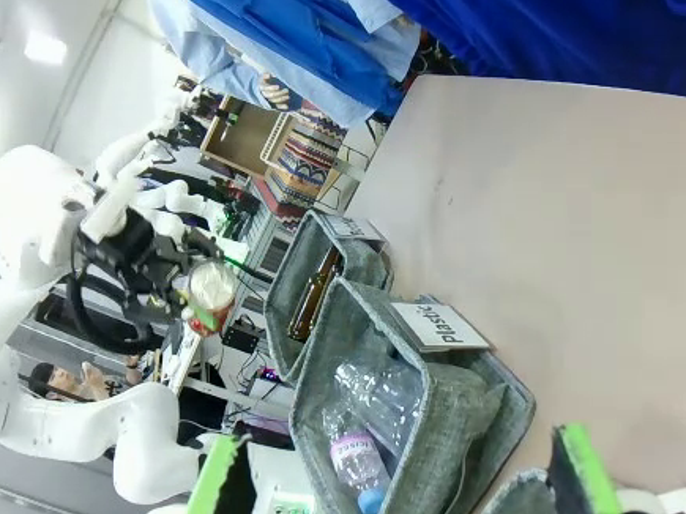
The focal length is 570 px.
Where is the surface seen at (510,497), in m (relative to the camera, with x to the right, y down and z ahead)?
(0.110, 0.161, 0.347)

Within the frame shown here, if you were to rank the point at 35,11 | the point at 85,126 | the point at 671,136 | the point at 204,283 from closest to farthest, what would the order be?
the point at 671,136, the point at 204,283, the point at 35,11, the point at 85,126

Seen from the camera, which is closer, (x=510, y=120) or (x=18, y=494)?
(x=510, y=120)

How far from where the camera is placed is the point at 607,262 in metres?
0.456

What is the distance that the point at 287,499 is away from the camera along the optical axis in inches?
40.44

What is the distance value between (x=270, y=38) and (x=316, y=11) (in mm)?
107

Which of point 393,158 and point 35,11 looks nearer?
point 393,158

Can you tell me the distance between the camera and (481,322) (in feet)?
1.934

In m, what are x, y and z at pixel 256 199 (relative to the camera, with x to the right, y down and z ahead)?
(-0.388, -0.257, 2.528)

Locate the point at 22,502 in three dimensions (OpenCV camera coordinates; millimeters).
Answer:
(-2216, 1626, 3223)

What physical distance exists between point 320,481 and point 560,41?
600 mm

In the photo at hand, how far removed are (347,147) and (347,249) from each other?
1.634 meters

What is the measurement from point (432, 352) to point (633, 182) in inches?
9.81

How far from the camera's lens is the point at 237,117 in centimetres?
255.6

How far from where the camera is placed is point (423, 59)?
1.133 m

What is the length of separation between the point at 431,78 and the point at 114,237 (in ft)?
2.068

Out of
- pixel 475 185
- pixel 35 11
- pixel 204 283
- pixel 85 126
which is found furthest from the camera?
pixel 85 126

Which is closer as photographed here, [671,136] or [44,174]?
[671,136]

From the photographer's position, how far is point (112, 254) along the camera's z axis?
1.953 feet

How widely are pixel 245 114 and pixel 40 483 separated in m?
2.945

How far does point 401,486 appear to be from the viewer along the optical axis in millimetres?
449

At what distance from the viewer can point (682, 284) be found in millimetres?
374

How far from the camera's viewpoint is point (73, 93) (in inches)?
195.82
